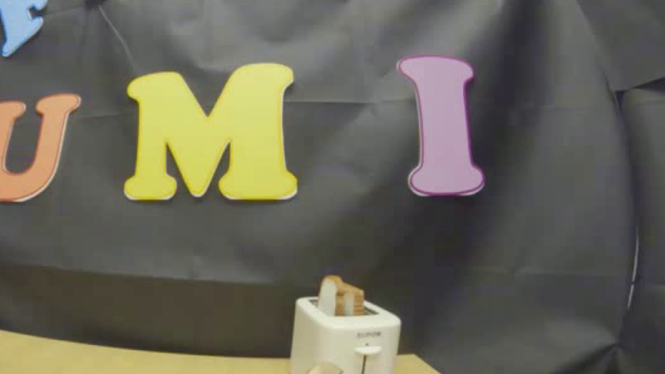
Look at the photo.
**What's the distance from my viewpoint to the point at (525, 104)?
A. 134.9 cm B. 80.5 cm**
B

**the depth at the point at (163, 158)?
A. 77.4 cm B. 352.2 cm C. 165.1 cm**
A

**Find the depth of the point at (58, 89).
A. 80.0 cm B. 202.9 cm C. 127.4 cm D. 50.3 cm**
A

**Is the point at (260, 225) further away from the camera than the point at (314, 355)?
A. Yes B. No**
A

